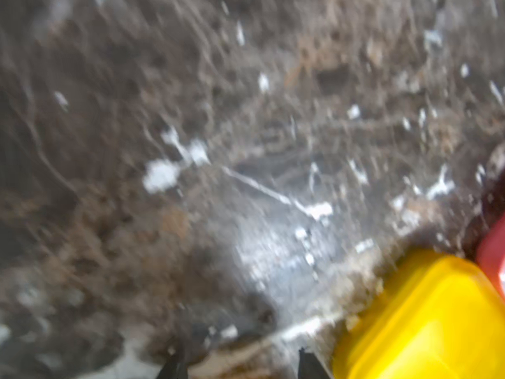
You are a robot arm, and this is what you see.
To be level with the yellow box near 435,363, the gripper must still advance 0.008 metres.
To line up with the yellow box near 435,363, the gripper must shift right.
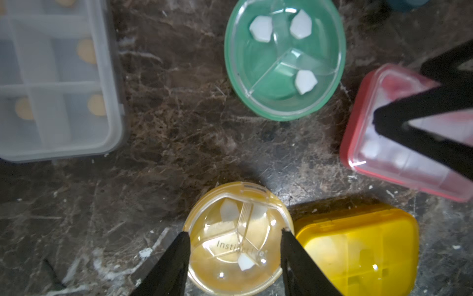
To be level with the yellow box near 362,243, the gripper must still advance 0.015 metres.
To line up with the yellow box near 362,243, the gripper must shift right.
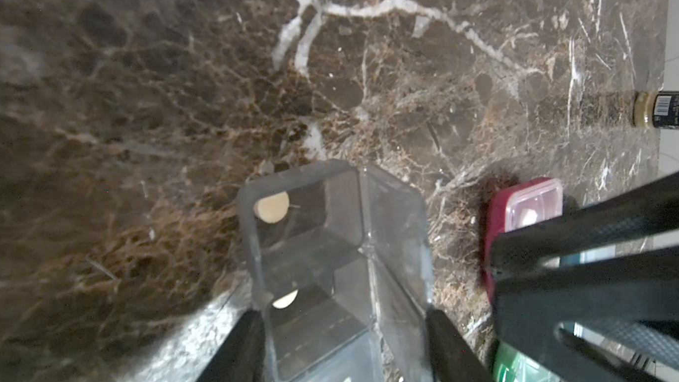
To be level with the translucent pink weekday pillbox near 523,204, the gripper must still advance 0.089 metres.
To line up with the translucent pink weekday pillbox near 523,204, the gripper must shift right.
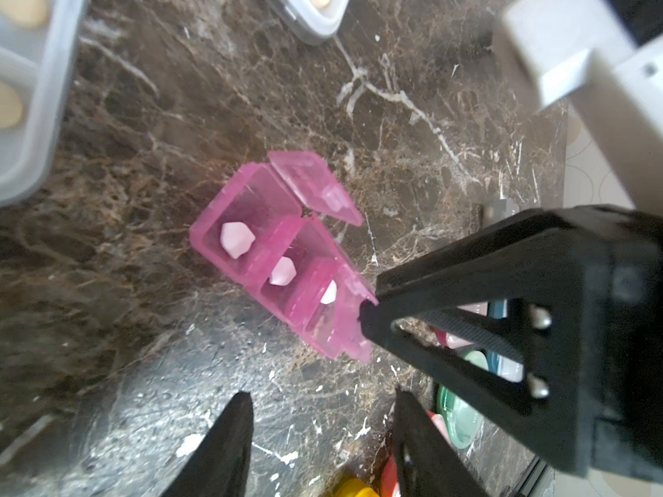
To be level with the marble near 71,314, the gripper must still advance 0.012 metres.
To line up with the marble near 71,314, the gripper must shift left.
